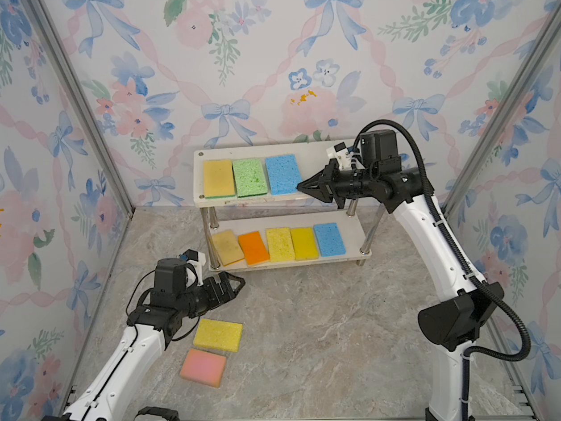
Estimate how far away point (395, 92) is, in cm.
93.5
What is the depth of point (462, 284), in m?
0.522
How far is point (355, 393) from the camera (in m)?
0.833
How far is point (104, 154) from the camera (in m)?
1.054
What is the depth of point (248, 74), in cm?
90.7
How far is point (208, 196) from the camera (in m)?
0.764
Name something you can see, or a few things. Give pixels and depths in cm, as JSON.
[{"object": "yellow green-backed sponge", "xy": [219, 177], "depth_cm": 79.2}, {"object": "bright yellow sponge", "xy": [303, 238], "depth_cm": 104.5}, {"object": "pink sponge", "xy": [207, 369], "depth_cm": 85.4}, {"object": "green sponge", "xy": [249, 174], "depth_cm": 79.5}]
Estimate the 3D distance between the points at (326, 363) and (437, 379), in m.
0.302
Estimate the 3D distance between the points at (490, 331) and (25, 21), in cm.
141.6
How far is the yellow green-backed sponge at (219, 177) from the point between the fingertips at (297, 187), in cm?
18.8
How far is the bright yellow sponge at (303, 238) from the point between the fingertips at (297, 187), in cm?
29.6
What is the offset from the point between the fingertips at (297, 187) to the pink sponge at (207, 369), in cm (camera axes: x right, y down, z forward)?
-22.4, 45.3, 7.9
